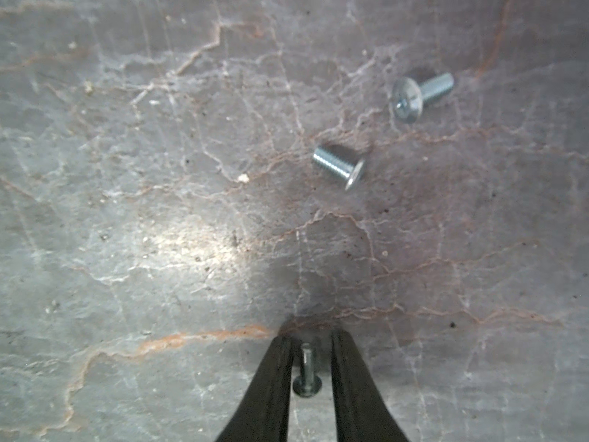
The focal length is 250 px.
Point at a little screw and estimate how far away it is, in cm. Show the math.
Location: (307, 382)
Edges: (304, 397), (313, 353)
Span in pixels = √((313 − 304)² + (397 − 353)²) = 45 px
True span ≈ 1.7 cm
Distance from the camera = focal length × true span ÷ span in pixels = 250 × 1.7 ÷ 45 = 9.4 cm
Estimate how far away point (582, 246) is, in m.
0.086
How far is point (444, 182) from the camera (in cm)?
8.1
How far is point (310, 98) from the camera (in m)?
0.076
